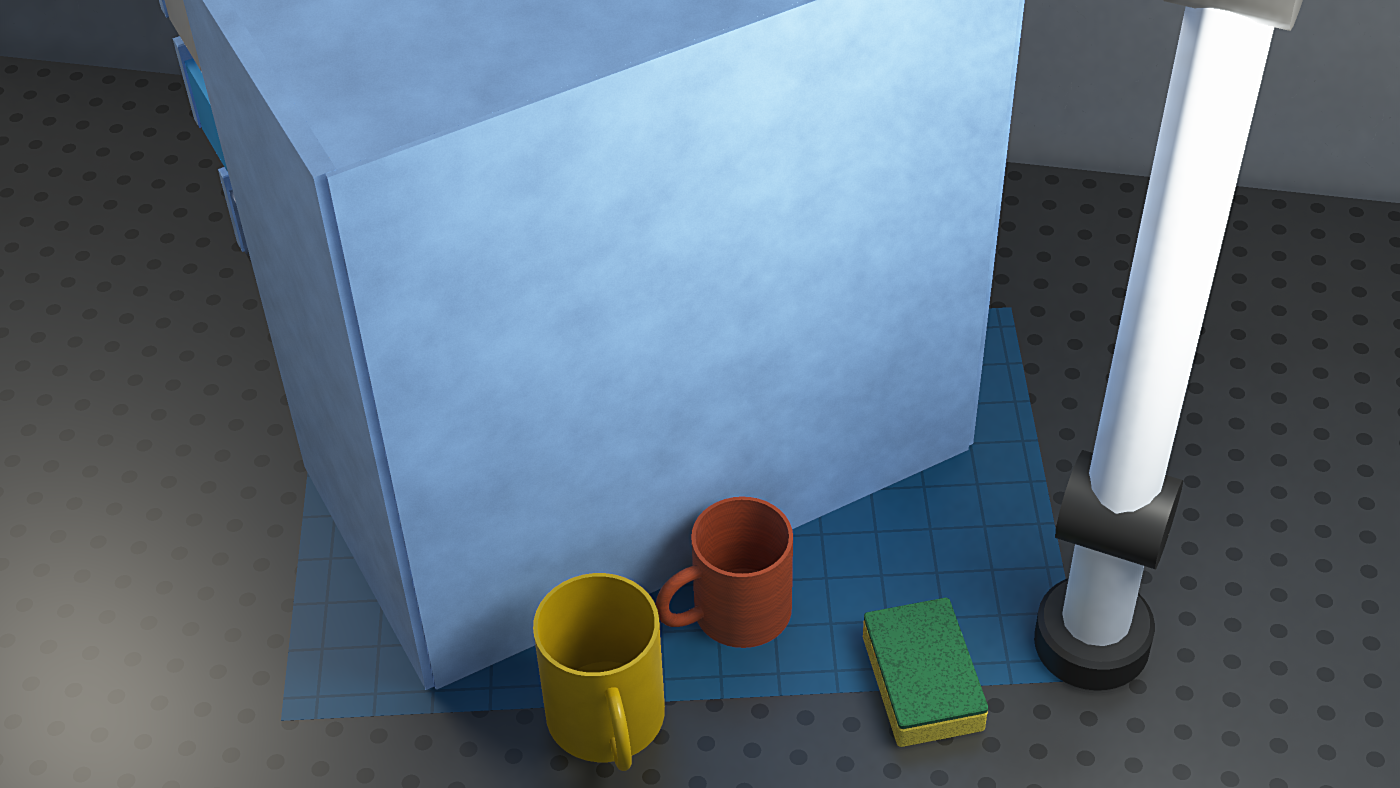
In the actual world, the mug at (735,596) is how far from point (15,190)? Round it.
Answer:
0.8 m.
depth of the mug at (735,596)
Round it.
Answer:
1.5 m.
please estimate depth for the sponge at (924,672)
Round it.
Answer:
1.5 m.
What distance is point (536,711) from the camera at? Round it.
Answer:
1.5 m.
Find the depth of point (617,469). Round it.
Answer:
1.5 m.
